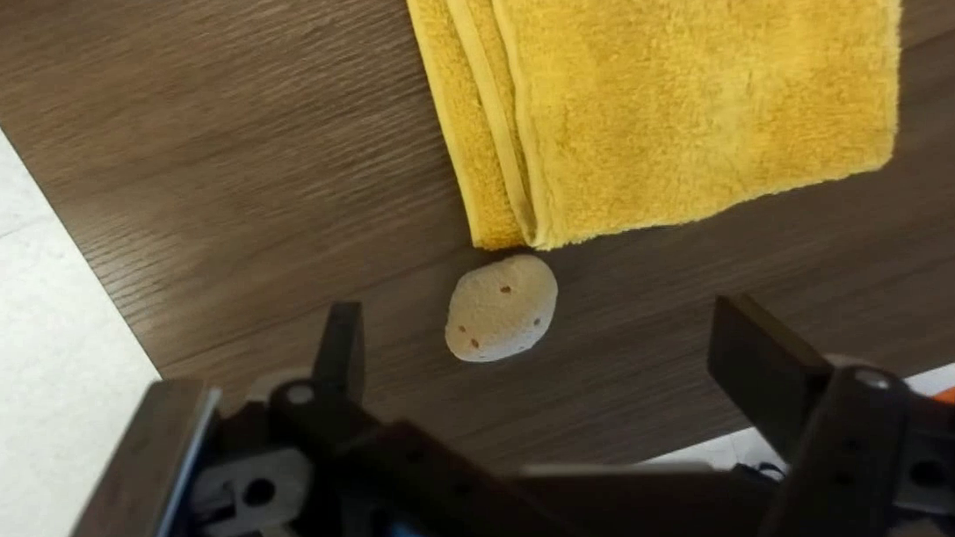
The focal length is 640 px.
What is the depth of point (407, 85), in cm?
26.7
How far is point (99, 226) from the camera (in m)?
0.290
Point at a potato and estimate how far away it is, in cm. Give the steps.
Pixel: (501, 309)
Endpoints: (445, 330), (558, 289)
Size in the image = √((558 - 445)² + (330 - 289)²) = 120 px
Actual size ≈ 5.5 cm
Distance from the camera = focal length × actual size / size in the image = 640 × 5.5 / 120 = 29.3 cm
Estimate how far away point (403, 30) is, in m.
0.260
